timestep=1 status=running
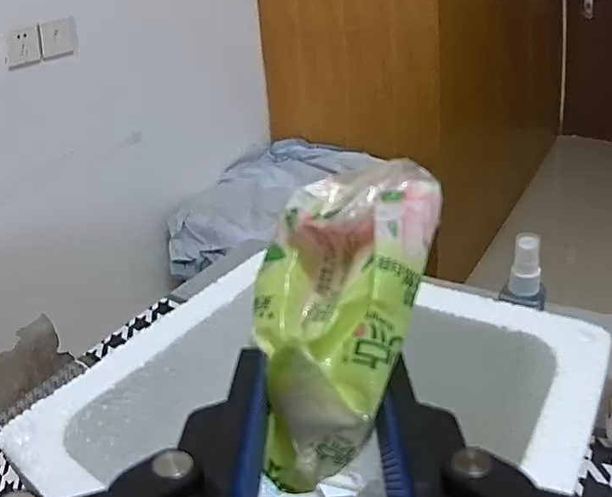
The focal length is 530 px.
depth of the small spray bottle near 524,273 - 339 mm
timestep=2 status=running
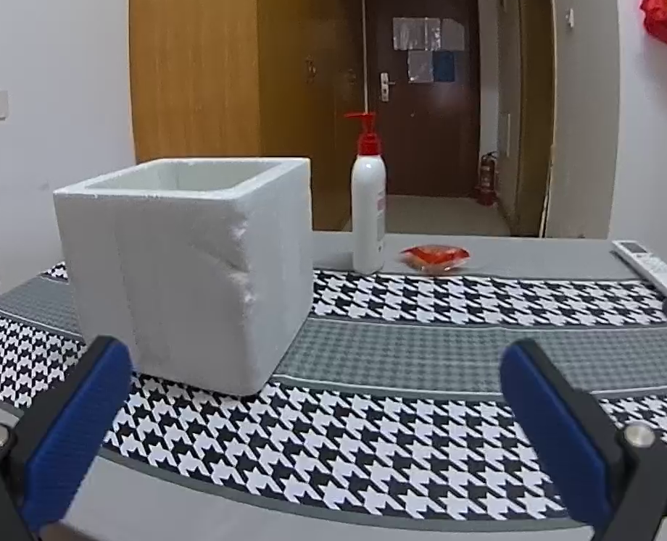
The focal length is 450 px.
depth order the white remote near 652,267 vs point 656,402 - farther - the white remote near 652,267
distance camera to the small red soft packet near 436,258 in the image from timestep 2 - 552 mm
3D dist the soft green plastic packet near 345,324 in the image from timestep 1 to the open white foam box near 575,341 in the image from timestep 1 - 127 mm
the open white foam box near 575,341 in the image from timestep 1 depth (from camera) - 185 mm
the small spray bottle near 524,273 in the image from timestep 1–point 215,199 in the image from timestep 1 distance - 1154 mm
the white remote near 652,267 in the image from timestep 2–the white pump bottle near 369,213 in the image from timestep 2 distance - 392 mm
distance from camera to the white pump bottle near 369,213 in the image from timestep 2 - 530 mm
